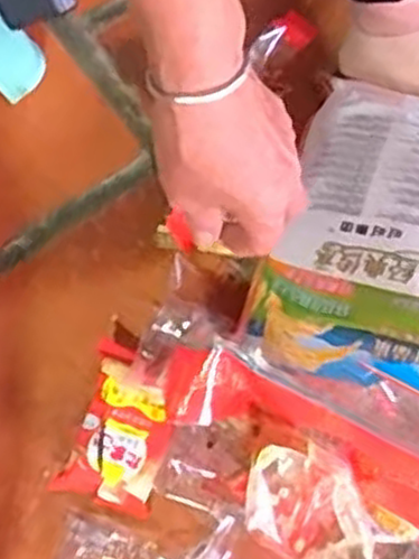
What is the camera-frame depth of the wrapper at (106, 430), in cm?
55.8
